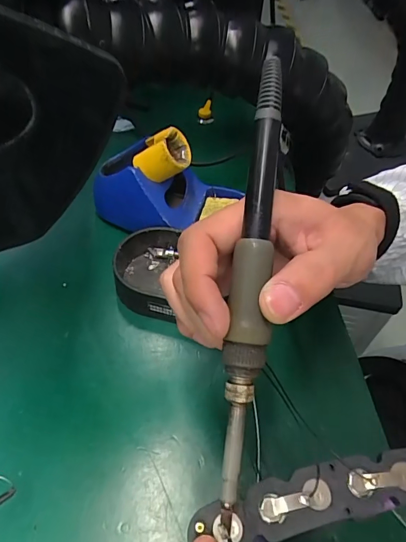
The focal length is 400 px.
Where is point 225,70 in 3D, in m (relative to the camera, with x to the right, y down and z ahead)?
(0.022, -0.195, 0.389)

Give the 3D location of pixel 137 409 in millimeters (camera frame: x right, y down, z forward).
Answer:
(-46, 98, 282)

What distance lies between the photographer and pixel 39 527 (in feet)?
0.771

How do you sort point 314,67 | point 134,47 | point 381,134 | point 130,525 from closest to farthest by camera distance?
point 130,525, point 134,47, point 314,67, point 381,134

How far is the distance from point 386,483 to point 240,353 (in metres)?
0.096

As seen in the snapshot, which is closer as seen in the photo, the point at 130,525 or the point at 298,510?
the point at 298,510

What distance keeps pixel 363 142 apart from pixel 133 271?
815mm

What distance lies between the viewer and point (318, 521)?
6.94 inches

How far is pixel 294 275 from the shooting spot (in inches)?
6.62

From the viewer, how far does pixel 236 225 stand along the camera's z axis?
18.4 cm

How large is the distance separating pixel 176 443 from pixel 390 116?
91.1 centimetres

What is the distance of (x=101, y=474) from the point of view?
254 mm

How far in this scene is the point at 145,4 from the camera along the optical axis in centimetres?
35.2

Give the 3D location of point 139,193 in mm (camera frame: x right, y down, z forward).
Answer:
(-55, -67, 342)

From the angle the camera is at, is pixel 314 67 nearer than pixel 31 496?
No

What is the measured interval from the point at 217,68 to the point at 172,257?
189mm

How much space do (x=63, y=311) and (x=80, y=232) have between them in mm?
88

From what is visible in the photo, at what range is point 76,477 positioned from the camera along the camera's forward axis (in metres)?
0.252

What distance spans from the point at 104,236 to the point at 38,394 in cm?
15.8

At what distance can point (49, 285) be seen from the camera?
1.133 ft

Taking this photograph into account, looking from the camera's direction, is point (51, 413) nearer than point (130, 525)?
No

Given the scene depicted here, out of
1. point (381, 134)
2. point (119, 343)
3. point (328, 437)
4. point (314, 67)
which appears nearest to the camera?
point (328, 437)

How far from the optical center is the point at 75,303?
13.24 inches
